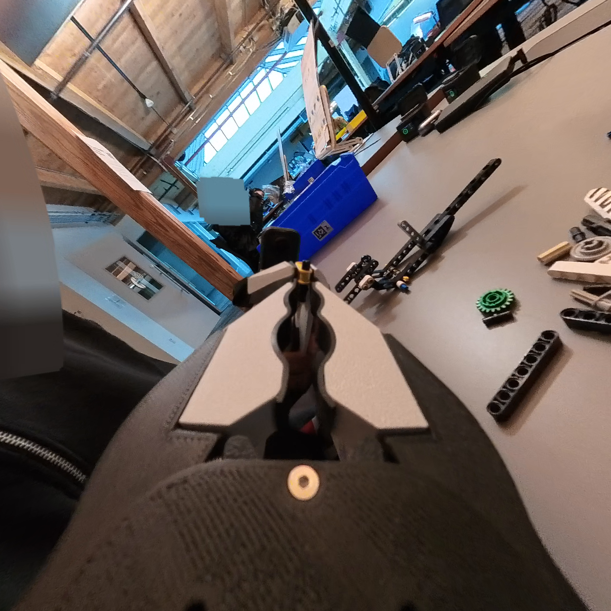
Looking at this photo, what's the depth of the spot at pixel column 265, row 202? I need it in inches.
approximately 104.1 in
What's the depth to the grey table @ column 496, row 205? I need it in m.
approximately 0.250 m
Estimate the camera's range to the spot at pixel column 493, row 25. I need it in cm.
approximately 157.9 cm
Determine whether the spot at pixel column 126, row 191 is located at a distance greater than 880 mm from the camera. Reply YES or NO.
YES
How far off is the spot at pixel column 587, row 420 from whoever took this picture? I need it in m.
approximately 0.108 m
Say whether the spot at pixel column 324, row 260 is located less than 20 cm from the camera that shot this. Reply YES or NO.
NO
